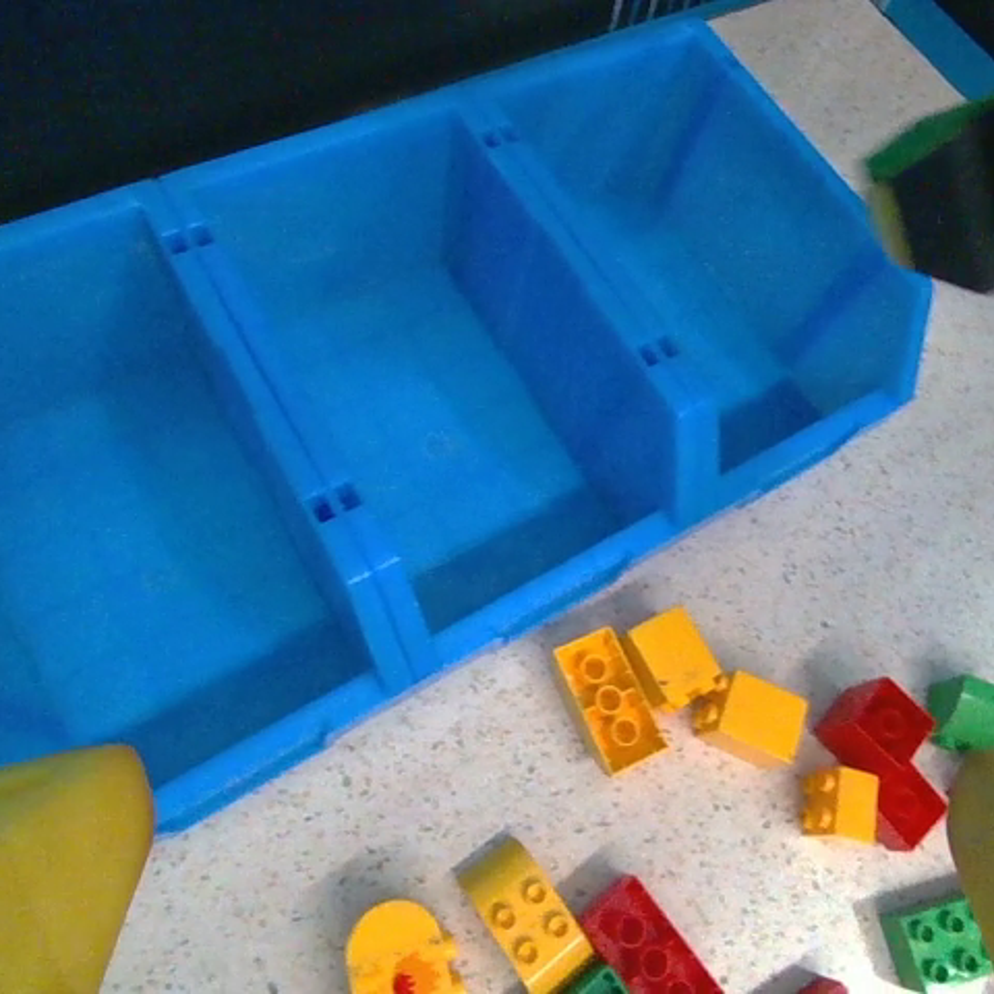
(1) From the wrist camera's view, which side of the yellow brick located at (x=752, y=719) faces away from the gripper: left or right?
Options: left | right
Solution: right
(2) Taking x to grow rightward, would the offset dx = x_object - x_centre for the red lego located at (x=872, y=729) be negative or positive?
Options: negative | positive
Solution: positive
